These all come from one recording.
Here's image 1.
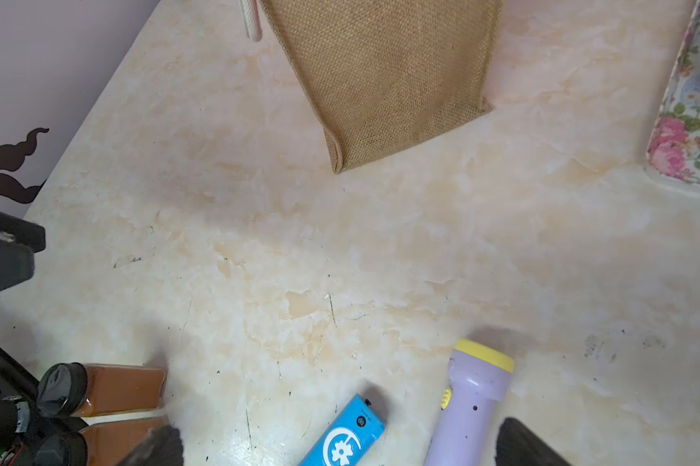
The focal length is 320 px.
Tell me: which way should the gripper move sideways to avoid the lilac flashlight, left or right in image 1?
Left
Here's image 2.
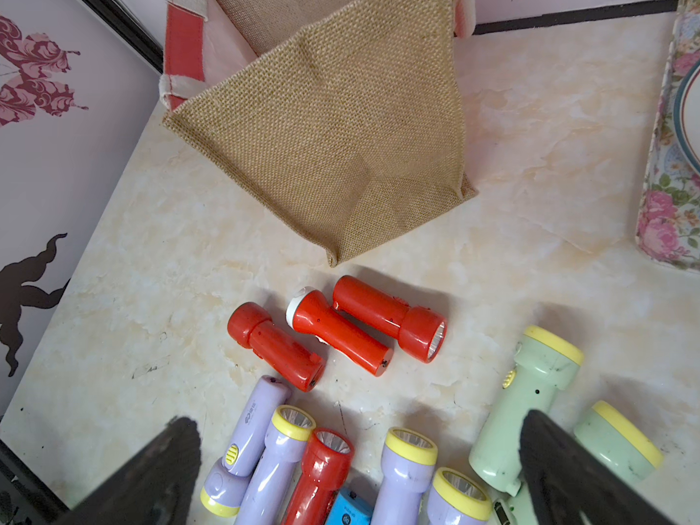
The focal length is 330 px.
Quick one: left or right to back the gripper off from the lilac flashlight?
Right
